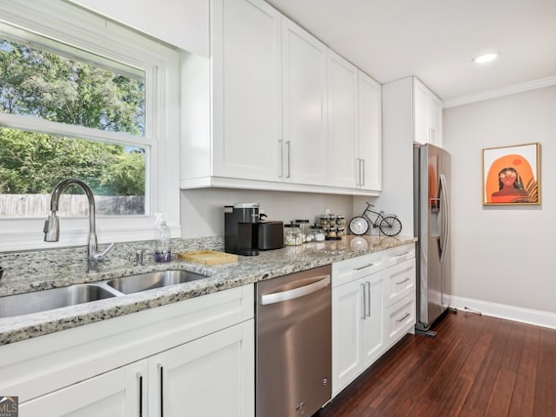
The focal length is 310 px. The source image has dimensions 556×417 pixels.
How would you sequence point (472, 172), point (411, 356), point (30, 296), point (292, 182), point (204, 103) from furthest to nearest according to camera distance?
point (472, 172)
point (411, 356)
point (292, 182)
point (204, 103)
point (30, 296)

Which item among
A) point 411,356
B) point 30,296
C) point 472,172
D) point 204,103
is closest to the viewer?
point 30,296

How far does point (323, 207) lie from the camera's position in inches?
119

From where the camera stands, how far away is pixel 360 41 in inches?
93.1

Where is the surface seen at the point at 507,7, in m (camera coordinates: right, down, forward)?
(1.42, -1.24, 1.97)

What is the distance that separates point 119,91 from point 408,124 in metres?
2.49

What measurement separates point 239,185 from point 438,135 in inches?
110

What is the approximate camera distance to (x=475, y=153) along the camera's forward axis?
354 centimetres

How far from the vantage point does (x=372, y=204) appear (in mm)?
3272

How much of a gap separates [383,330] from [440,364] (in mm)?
493

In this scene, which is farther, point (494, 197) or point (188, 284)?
point (494, 197)

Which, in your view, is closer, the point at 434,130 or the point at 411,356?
the point at 411,356

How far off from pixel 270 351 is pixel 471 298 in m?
3.14

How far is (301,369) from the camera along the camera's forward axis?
1.56 m

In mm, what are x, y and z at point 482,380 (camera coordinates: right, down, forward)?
(1386, 1169, 2161)

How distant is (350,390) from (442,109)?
325 cm

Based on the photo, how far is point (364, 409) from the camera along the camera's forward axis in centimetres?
183

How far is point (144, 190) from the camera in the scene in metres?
1.74

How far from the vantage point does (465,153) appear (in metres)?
3.60

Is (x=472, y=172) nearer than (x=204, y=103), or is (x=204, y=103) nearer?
(x=204, y=103)

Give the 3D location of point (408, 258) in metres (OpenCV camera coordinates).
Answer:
(1.16, 0.44, 2.80)

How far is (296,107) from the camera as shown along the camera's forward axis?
83.3 inches

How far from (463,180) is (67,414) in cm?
397
